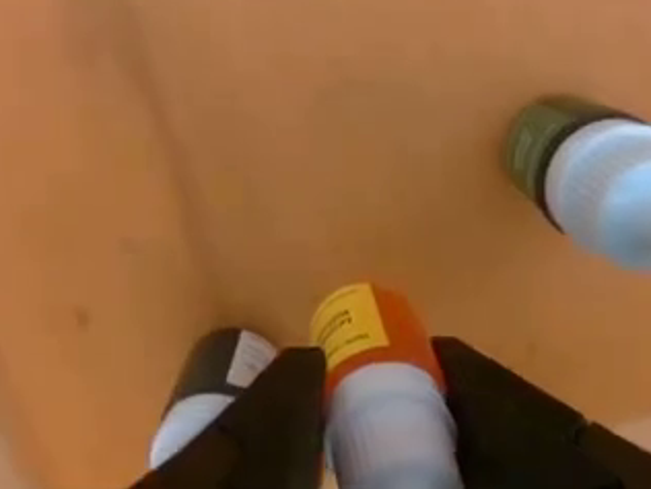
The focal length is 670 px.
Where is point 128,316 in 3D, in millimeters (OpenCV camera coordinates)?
(-37, 14, 124)

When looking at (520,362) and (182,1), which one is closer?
(182,1)

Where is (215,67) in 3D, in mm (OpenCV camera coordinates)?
(-18, -29, 109)

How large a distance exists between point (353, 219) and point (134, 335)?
4.7cm

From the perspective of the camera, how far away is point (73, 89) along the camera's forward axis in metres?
0.111

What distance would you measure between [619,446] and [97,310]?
0.300ft

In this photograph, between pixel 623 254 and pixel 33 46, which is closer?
pixel 623 254

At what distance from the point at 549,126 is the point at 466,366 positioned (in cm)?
3.7

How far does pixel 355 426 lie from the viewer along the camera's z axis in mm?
80

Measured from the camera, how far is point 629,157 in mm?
77

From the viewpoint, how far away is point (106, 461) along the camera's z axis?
0.442 feet

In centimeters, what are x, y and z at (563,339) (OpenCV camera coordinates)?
(4.4, 1.8, 12.5)

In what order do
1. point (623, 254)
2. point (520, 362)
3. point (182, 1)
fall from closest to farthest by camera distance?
point (623, 254), point (182, 1), point (520, 362)

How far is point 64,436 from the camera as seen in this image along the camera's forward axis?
133 millimetres

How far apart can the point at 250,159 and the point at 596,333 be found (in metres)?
0.071

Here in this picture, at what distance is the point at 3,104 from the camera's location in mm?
112

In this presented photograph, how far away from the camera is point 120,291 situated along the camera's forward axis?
122 millimetres

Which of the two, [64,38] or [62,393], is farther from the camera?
[62,393]

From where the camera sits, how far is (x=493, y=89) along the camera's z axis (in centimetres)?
11.1

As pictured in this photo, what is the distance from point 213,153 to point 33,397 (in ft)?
0.202

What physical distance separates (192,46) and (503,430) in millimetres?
75

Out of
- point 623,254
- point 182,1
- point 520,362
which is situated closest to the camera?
point 623,254

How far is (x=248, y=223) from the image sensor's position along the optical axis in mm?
118
